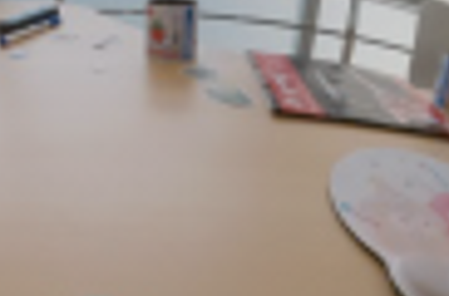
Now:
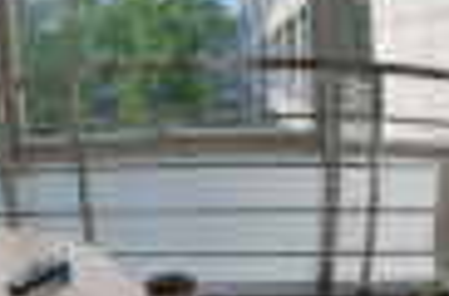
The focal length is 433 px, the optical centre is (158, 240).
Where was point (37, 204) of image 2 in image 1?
[10, 0]
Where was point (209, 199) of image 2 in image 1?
hidden
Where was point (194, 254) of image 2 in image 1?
hidden
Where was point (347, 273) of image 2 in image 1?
hidden
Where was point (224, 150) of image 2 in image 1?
out of view
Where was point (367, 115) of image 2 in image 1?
out of view
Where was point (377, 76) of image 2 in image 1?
out of view
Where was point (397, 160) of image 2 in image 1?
out of view
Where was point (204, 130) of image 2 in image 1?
out of view
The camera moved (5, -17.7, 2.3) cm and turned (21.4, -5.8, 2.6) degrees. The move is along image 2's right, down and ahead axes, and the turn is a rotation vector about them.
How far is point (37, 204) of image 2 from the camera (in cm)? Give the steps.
In image 1: (10, 0)
Lens distortion: too large to triangulate
Depth ≈ 213.3 cm
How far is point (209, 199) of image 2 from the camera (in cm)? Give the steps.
In image 1: hidden, so can't triangulate
Depth ≈ 194.9 cm
